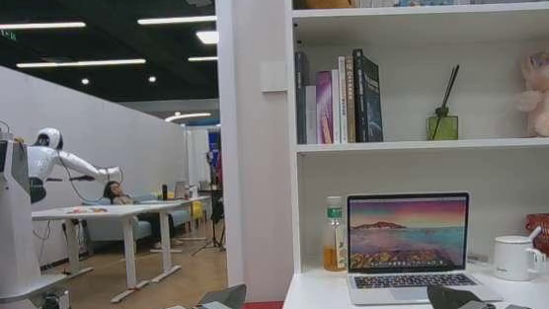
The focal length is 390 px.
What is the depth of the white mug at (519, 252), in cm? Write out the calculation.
Physical size: about 10.4 cm
Edges: (519, 236), (519, 280)
Apparent size = 280 - 236 = 44 px
Depth = focal length * physical size / apparent size = 390 * 10.4 / 44 = 92.2 cm
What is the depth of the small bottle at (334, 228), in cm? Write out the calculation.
Physical size: about 20.1 cm
Edges: (334, 196), (334, 270)
Apparent size = 270 - 196 = 74 px
Depth = focal length * physical size / apparent size = 390 * 20.1 / 74 = 105.9 cm
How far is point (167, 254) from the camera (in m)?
4.04
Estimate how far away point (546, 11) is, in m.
0.98
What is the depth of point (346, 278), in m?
0.98
